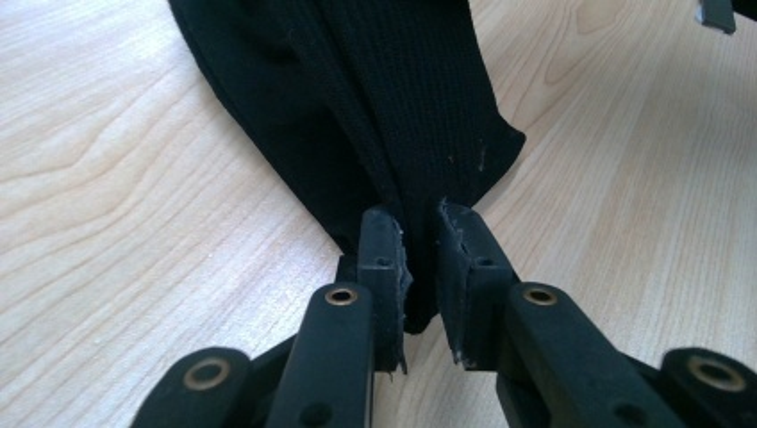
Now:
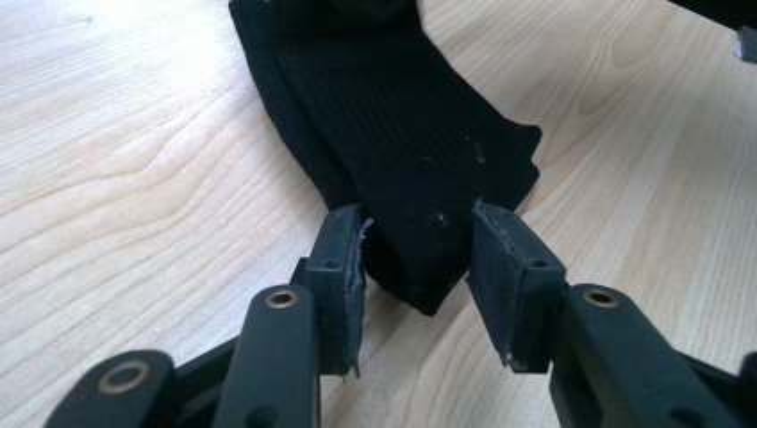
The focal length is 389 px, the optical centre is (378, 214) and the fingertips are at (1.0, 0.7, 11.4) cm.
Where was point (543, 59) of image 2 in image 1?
[507, 28]
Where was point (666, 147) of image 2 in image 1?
[631, 115]
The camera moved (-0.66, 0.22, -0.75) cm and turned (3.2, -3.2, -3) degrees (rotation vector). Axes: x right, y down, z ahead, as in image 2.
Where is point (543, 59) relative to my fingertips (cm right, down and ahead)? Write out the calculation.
In image 1: (507, 28)
Lens distortion: small
Corrected for the turn = (507, 28) rotated by (-3.2, 3.2, 3) degrees = (537, 58)
Shift in x = 537 − 543 = -6 px, too small to triangulate
Estimated depth ≈ 22.4 cm
Right of the camera = (x − centre x) × depth / focal length = (543 − 378) × 22.4 / 389 = 9.5 cm
Down from the camera = (y − centre y) × depth / focal length = (59 − 214) × 22.4 / 389 = -8.9 cm
Offset = (right, down, depth) − fingertips = (9.5, -8.9, 22.4) − (1.0, 0.7, 11.4) = (8.5, -9.6, 11.0) cm
Between the fingers? no
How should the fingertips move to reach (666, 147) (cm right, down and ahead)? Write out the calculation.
In image 1: (631, 115)
Lens distortion: small
Corrected for the turn = (631, 115) rotated by (-3.2, 3.2, 3) degrees = (664, 149)
Shift in x = 664 − 666 = -2 px, too small to triangulate
Estimated depth ≈ 19.6 cm
Right of the camera ≈ 14.7 cm
Down from the camera ≈ -3.4 cm
Offset = (right, down, depth) − fingertips = (14.7, -3.4, 19.6) − (1.0, 0.7, 11.4) = (13.7, -4.1, 8.2) cm
Between the fingers? no
